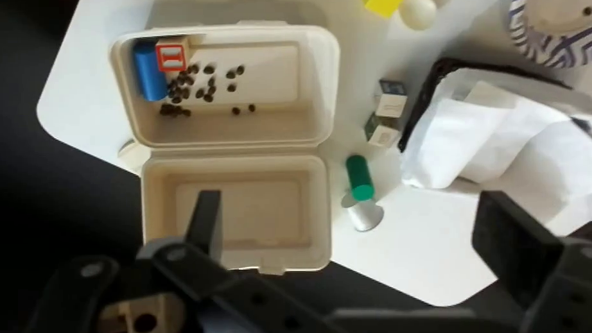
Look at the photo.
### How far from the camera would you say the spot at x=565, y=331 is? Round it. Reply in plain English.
The camera is 9 centimetres from the spot at x=565, y=331.

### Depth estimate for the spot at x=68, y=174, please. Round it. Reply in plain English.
Estimated at 96 centimetres.

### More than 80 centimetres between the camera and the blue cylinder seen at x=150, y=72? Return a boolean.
false

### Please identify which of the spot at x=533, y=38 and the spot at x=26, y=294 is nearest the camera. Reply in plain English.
Going with the spot at x=533, y=38.

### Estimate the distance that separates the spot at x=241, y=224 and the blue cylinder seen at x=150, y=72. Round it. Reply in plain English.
Around 22 centimetres, point to point.

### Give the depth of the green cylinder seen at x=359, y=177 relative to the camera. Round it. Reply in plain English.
61 centimetres.

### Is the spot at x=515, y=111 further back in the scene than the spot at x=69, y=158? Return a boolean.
false

